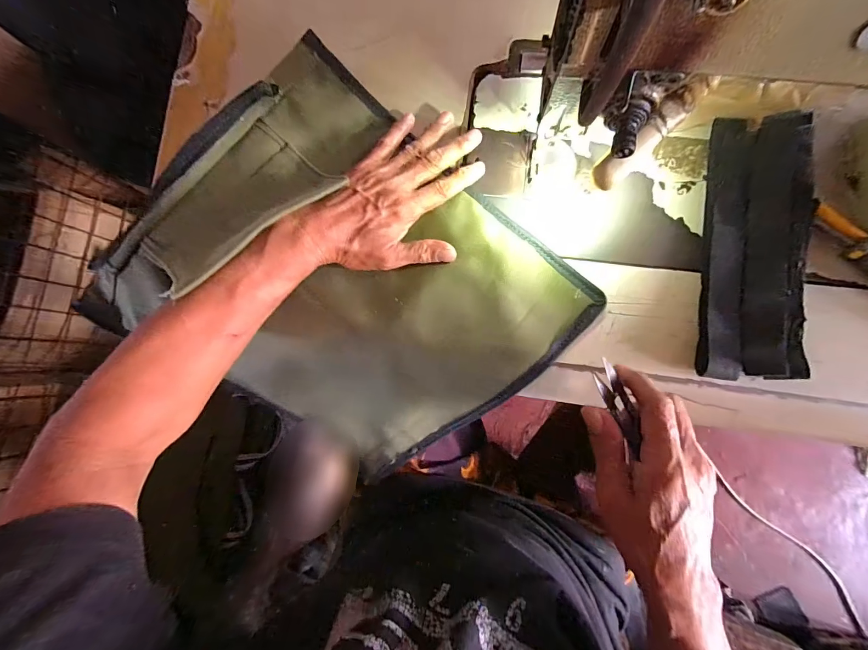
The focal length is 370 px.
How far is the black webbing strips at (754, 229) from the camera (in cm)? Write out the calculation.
Edges: (766, 117), (756, 377)
Real span ~ 21.5 cm
Span in the image = sqrt((766 - 756)**2 + (377 - 117)**2) = 260 px
Distance from the camera = focal length * real span / span in the image = 370 * 21.5 / 260 = 30.6 cm
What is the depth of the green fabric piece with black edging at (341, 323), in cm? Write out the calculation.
Edges: (184, 143), (485, 414)
Real span ~ 39.8 cm
Span in the image = sqrt((485 - 184)**2 + (414 - 143)**2) = 405 px
Distance from the camera = focal length * real span / span in the image = 370 * 39.8 / 405 = 36.4 cm
